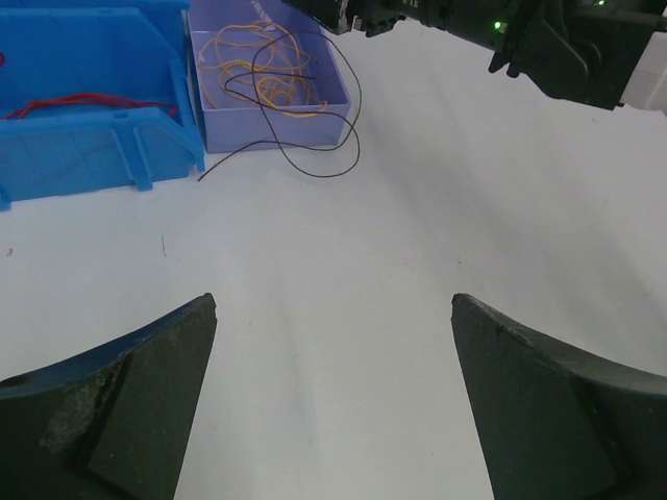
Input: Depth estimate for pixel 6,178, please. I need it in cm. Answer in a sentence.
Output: Looking through the camera, pixel 6,178 is about 37.6cm away.
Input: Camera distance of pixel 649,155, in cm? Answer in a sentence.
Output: Measured from the camera, pixel 649,155 is 66.6cm away.
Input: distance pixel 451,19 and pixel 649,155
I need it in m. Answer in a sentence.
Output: Between pixel 451,19 and pixel 649,155, the distance is 0.557m.
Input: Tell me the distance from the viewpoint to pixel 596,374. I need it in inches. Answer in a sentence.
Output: In this image, the depth of pixel 596,374 is roughly 3.0in.
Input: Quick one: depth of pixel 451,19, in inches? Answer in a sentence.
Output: The camera is separated from pixel 451,19 by 12.2in.
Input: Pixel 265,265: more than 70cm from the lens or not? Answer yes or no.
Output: no
